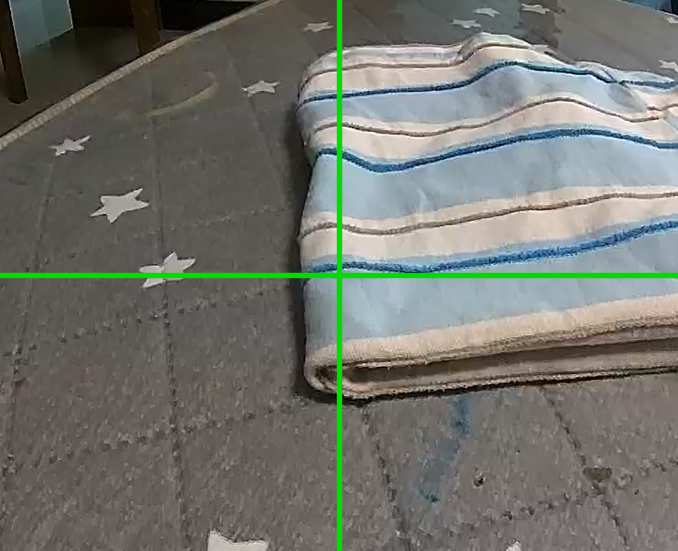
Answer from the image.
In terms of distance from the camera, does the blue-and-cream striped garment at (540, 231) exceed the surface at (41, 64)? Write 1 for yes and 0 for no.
0

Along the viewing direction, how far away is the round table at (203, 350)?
The round table at (203, 350) sits about 0.219 m away.

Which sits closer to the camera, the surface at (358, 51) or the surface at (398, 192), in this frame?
The surface at (398, 192) is in front.

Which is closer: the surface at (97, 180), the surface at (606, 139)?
The surface at (606, 139) sits closer.

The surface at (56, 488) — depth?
It's about 0.177 m away.

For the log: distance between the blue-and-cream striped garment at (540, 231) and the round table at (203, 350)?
roughly 0.120 m

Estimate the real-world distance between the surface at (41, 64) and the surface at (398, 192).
About 2.989 m.

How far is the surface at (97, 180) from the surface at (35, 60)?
Somewhere around 2.980 m.

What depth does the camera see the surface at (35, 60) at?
It's about 2.826 m away.

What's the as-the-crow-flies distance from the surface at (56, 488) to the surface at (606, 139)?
It's about 0.239 m.

